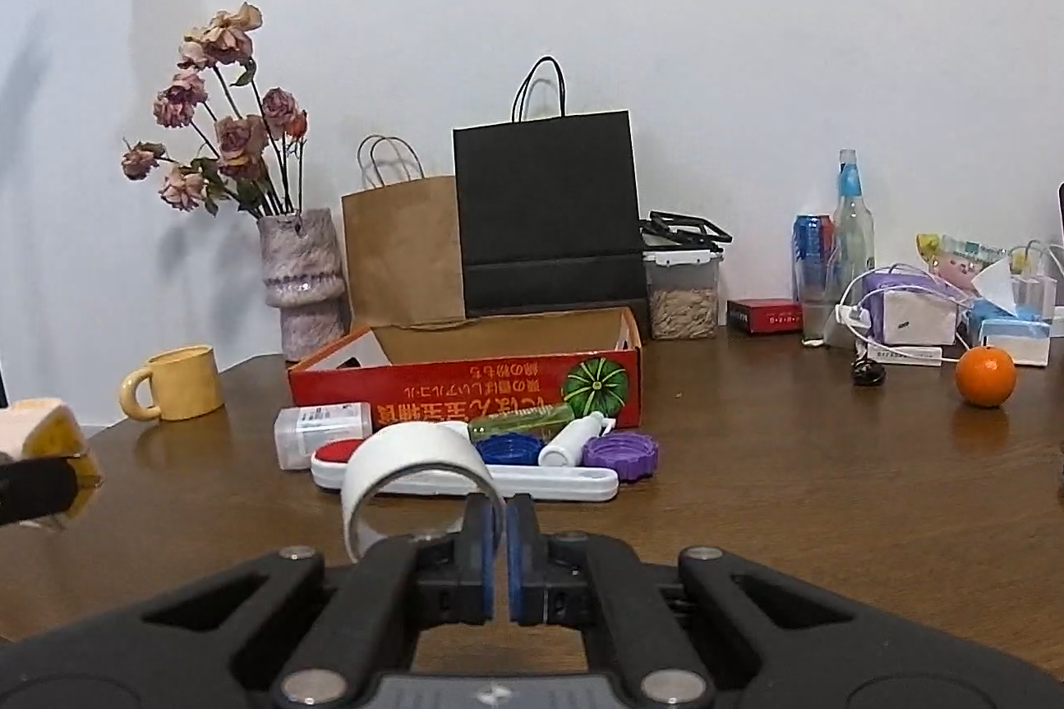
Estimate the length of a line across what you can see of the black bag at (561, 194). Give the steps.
Actual size ≈ 24.9 cm
Endpoints: (458, 202), (636, 189)
Size in pixels = √((636 - 458)² + (202 - 189)²) = 178 px
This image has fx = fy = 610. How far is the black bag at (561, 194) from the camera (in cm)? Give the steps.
Distance from the camera = focal length × actual size / size in pixels = 610 × 24.9 / 178 = 85.3 cm
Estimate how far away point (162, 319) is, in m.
1.13
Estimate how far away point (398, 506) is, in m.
0.41
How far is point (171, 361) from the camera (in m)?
0.68
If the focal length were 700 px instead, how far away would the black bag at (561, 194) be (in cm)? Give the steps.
Distance from the camera = focal length × actual size / size in pixels = 700 × 24.9 / 178 = 97.9 cm
